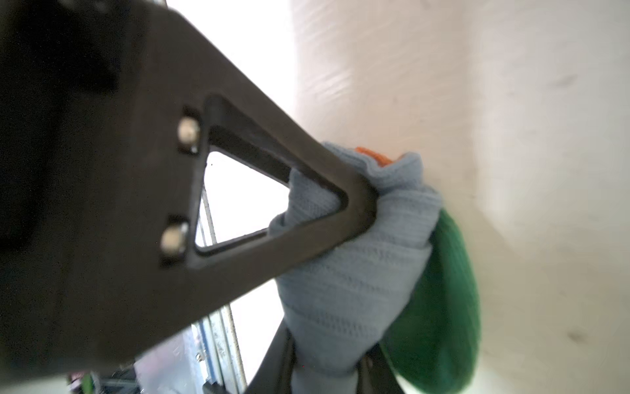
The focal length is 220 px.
(1) Could you estimate how far the point at (298, 65) is from the camera?
(A) 7 cm
(B) 4 cm
(C) 11 cm
(D) 18 cm
Solution: (C) 11 cm
(2) Which is more close to camera, the point at (293, 78) or the point at (510, 357)?
(A) the point at (510, 357)
(B) the point at (293, 78)
Solution: (A) the point at (510, 357)
(3) What depth would a depth sensor at the camera report for the point at (347, 175)?
(A) 11 cm
(B) 5 cm
(C) 8 cm
Solution: (C) 8 cm
(4) Tell me the distance from the viewpoint to the point at (435, 165).
(A) 5 cm
(B) 3 cm
(C) 9 cm
Solution: (C) 9 cm
